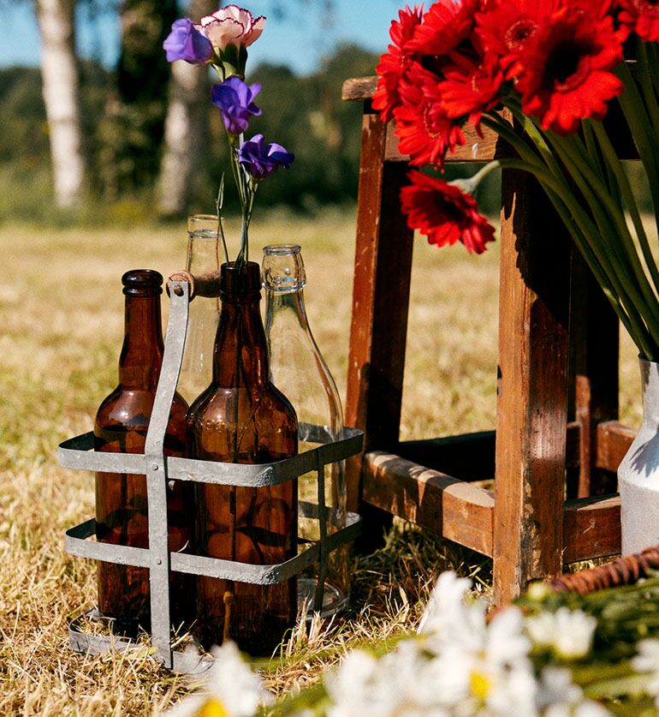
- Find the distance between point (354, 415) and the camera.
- 52.9 in
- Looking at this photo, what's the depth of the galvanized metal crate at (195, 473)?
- 42.0 in
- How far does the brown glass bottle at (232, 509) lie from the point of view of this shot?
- 43.2 in
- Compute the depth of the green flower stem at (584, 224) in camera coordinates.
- 40.2 in
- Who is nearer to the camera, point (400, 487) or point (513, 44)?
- point (513, 44)
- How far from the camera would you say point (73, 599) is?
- 48.6 in
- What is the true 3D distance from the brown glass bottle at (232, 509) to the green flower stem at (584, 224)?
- 12.7 in
